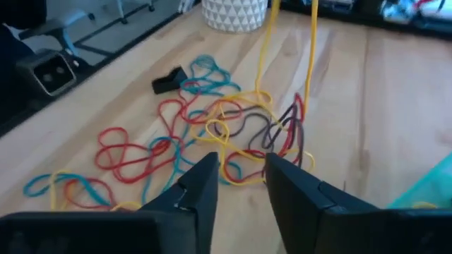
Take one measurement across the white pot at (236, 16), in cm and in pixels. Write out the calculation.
Physical size ≈ 11.8 cm
Opposite edges: (203, 16), (264, 16)
Apparent size = 264 − 203 = 61 px
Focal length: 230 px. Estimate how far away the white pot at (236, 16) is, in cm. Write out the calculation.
Distance = focal length × physical size ÷ apparent size = 230 × 11.8 ÷ 61 = 44.5 cm
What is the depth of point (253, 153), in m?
0.249
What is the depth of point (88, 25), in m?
2.315
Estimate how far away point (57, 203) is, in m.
0.206
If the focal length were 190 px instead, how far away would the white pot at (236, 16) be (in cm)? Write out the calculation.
Distance = focal length × physical size ÷ apparent size = 190 × 11.8 ÷ 61 = 36.8 cm
